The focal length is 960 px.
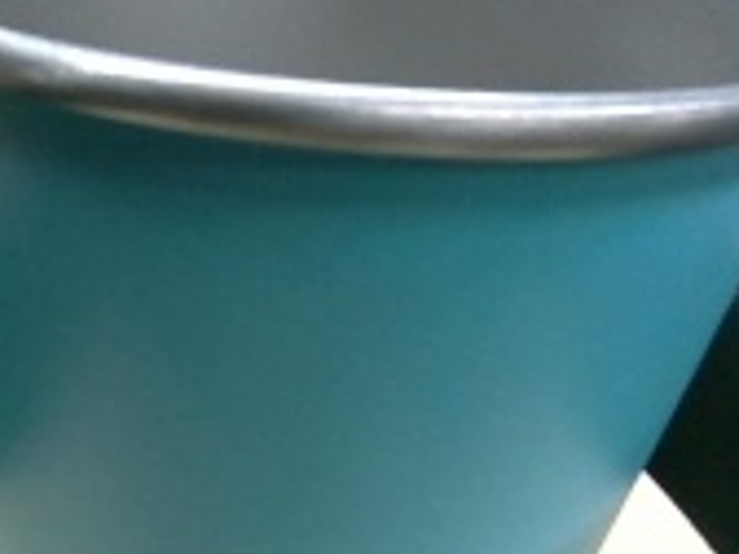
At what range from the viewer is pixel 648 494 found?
13.40 inches

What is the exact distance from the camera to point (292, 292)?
5.2 centimetres

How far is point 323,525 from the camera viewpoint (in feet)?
0.204

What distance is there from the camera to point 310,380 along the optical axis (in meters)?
0.055

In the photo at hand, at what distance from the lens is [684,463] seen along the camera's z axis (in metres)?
0.098

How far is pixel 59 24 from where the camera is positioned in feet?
0.338

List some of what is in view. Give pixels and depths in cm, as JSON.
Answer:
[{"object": "cup", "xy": [327, 353], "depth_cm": 5.4}]

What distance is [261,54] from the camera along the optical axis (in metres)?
0.125

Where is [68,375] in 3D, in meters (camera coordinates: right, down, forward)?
(-0.019, 0.006, 0.058)

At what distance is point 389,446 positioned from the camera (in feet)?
0.194

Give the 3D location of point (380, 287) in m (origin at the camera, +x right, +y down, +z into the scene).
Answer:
(0.000, 0.001, 0.052)
